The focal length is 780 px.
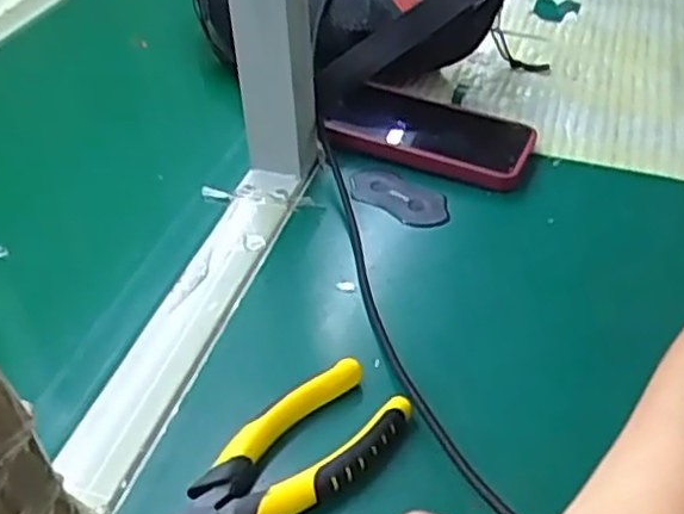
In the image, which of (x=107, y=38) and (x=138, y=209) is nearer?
(x=107, y=38)

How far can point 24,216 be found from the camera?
30.24 inches

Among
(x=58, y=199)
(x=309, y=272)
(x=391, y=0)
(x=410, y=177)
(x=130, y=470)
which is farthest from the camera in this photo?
(x=58, y=199)

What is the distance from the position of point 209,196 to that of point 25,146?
234mm

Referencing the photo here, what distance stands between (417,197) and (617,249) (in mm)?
147

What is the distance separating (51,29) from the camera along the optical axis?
26.32 inches

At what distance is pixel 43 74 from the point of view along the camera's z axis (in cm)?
67.5

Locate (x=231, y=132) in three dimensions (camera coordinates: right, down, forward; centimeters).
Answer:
(-10.3, -11.7, 76.3)

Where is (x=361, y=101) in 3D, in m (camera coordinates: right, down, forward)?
(0.017, -0.122, 0.621)

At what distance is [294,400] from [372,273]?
5.68 inches

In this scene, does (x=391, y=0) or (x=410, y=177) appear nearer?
(x=410, y=177)

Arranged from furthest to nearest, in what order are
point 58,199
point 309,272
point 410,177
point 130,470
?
1. point 58,199
2. point 410,177
3. point 309,272
4. point 130,470

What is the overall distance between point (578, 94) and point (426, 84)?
0.135 meters

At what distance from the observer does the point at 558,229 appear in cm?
53.9

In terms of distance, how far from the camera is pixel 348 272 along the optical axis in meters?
0.513

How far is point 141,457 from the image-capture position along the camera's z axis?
405 millimetres

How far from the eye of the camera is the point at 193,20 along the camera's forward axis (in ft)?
2.365

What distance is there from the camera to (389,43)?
0.591 meters

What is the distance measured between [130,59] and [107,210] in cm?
15.3

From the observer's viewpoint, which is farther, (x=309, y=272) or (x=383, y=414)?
(x=309, y=272)

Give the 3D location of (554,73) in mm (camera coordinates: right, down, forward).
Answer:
(196, -169, 709)

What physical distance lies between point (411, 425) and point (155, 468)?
5.23 inches

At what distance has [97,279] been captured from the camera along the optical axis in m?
0.835
